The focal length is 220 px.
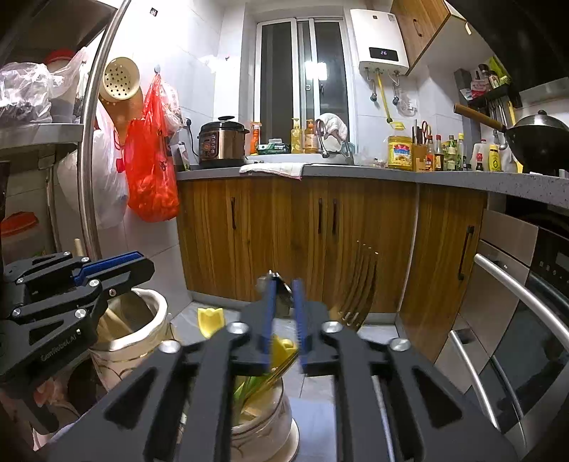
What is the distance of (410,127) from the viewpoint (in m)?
1.10

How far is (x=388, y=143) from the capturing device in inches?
44.73

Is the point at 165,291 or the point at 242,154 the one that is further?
the point at 242,154

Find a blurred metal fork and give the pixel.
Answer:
[359,288]

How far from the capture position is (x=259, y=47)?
4.454 ft

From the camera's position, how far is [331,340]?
0.07m

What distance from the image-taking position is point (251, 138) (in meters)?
1.53

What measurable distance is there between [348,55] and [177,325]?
7.300 ft

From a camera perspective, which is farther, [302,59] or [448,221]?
[302,59]

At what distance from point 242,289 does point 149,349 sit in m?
1.04

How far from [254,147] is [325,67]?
2.924 feet

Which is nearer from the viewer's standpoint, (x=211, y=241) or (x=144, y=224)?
(x=144, y=224)

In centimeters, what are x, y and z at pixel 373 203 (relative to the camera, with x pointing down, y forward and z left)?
(-12.7, 86.7, -38.9)

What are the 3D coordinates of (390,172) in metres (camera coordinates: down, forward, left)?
(-0.249, 0.797, -0.445)

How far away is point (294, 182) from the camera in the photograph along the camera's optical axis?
0.92 m

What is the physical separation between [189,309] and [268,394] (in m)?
1.26

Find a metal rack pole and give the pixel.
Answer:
(86, 160)

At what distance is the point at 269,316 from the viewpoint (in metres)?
0.09

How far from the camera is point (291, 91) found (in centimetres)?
144.3
